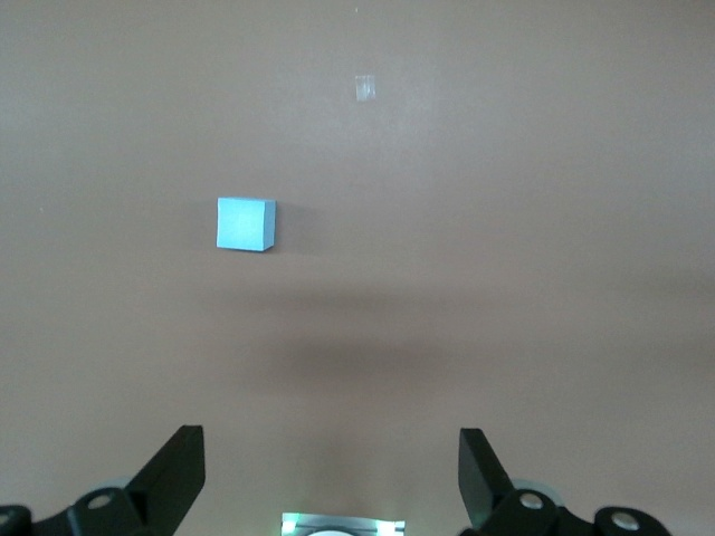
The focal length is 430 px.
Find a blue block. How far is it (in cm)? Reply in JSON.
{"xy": [247, 220], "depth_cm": 52.8}
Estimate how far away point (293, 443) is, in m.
0.655
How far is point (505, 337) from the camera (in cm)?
61.4
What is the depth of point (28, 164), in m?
0.582
